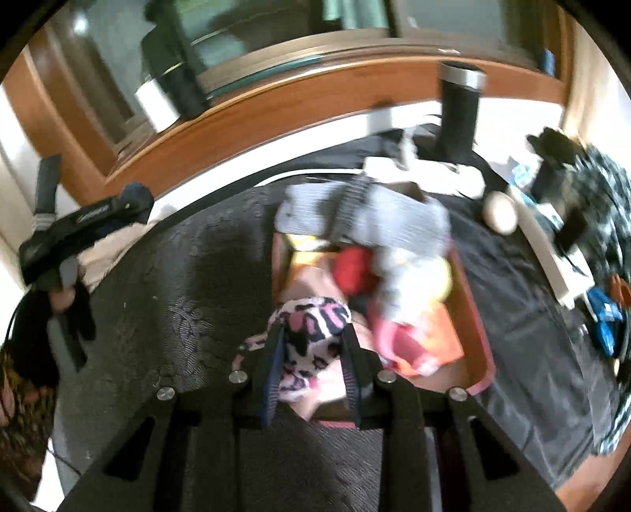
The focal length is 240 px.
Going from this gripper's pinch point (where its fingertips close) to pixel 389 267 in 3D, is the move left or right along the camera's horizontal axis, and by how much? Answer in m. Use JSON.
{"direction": "right", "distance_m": 0.056}

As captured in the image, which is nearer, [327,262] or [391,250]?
[391,250]

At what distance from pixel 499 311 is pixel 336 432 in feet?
0.707

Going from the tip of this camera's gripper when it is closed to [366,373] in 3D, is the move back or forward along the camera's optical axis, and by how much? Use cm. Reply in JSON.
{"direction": "back", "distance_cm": 5.0}

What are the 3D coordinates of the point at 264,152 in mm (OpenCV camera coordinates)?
(-90, -225, 423)

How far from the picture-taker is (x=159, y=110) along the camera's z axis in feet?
0.971

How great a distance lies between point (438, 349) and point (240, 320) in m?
0.221

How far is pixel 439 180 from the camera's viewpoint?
0.300m

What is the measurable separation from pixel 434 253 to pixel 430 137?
0.378 meters

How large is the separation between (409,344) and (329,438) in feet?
0.417

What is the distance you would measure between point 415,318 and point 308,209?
0.424 feet

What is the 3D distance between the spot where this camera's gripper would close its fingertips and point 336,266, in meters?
0.082

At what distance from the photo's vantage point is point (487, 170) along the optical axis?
31.3 centimetres

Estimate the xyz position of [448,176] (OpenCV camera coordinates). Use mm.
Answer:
(202, -136, 295)

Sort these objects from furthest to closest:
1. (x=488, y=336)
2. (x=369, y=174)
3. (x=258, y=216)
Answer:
(x=258, y=216) > (x=369, y=174) > (x=488, y=336)

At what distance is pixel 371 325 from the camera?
174mm

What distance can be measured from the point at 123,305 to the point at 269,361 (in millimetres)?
433

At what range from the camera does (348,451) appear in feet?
0.588

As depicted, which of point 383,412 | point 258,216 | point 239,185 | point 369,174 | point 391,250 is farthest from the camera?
point 239,185

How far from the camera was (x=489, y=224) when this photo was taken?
0.255 m

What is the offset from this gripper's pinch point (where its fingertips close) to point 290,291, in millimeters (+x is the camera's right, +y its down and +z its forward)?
(-18, -18, 71)

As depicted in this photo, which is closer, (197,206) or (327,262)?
(327,262)

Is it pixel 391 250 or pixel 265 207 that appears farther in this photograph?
pixel 265 207

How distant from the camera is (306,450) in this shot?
0.615ft

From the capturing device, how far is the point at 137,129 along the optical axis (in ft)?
1.187

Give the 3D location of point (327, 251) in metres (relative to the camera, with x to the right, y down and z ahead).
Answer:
(0.017, -0.018, 0.241)

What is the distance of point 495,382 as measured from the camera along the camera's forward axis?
0.560 feet
